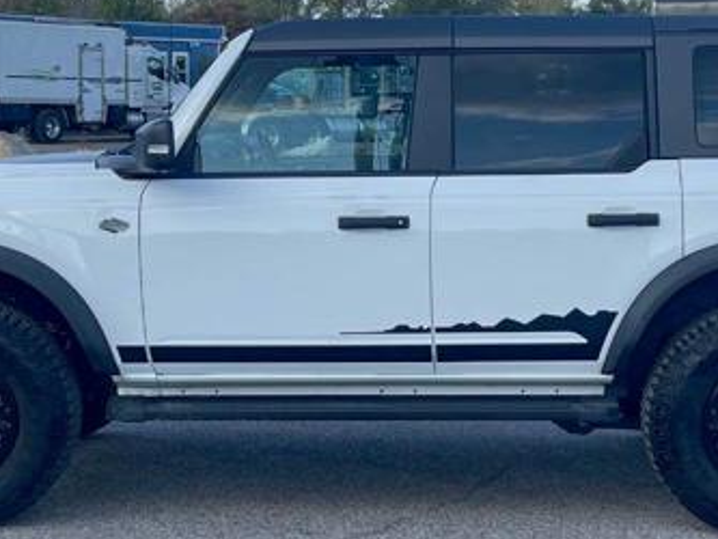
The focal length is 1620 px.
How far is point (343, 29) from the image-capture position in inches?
264

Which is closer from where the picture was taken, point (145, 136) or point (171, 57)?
point (145, 136)

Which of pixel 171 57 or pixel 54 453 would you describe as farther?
pixel 171 57

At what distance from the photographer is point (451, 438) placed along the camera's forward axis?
8403 millimetres

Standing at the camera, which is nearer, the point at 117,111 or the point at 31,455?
the point at 31,455

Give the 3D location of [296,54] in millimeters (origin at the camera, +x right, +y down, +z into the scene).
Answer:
(-258, -884, 6643)

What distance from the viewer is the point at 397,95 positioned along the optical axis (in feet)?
21.7

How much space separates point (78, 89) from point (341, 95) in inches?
1515

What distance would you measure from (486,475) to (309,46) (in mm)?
2259

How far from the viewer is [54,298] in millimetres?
6555

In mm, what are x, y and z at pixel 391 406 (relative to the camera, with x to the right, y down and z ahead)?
(132, 557, 6593)

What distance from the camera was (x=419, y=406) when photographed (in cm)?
658

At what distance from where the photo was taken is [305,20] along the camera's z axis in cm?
693

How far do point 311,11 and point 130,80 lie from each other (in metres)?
10.5

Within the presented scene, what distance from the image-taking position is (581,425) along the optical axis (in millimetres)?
6935

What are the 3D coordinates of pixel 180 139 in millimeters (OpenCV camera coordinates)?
(-730, -533, 6595)

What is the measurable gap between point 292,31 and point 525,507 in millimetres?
2276

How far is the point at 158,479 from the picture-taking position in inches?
297

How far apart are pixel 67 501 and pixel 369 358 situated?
1.60m

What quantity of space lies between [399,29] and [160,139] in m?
1.11

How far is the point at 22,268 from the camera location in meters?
6.56
